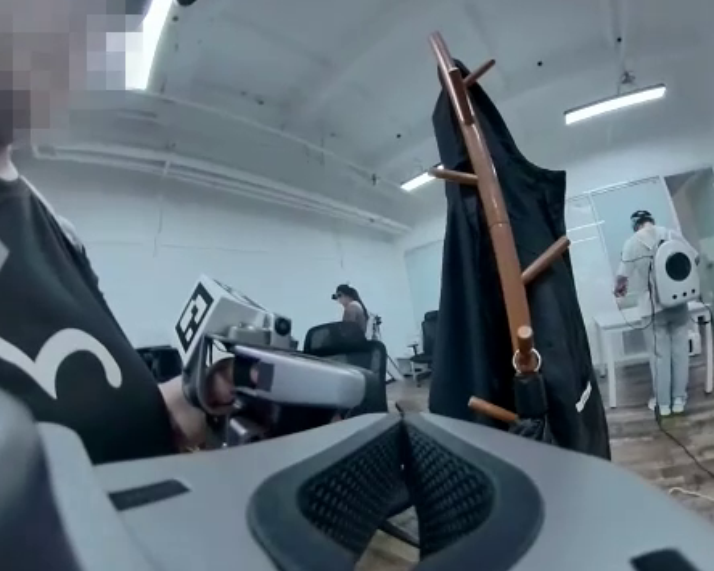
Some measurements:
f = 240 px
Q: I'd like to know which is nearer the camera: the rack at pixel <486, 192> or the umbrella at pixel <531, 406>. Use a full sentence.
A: In the depth comparison of the rack at pixel <486, 192> and the umbrella at pixel <531, 406>, the closer one is the umbrella.
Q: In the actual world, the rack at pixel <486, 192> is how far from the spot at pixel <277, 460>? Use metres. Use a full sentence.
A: The distance of the rack at pixel <486, 192> from the spot at pixel <277, 460> is about 0.40 meters.
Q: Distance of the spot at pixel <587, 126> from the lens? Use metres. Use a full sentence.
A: The estimated depth of the spot at pixel <587, 126> from the camera is 2.22 meters.
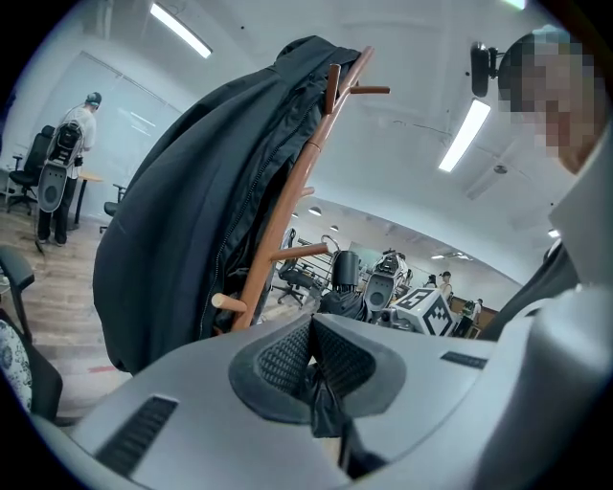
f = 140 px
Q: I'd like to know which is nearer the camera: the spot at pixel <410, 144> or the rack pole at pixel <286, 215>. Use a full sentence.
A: In the depth comparison of the spot at pixel <410, 144> and the rack pole at pixel <286, 215>, the closer one is the rack pole at pixel <286, 215>.
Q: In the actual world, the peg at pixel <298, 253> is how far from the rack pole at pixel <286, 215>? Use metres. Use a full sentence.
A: The distance of the peg at pixel <298, 253> from the rack pole at pixel <286, 215> is about 0.06 meters.
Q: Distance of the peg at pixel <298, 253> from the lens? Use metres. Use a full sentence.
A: The estimated depth of the peg at pixel <298, 253> from the camera is 0.22 meters.
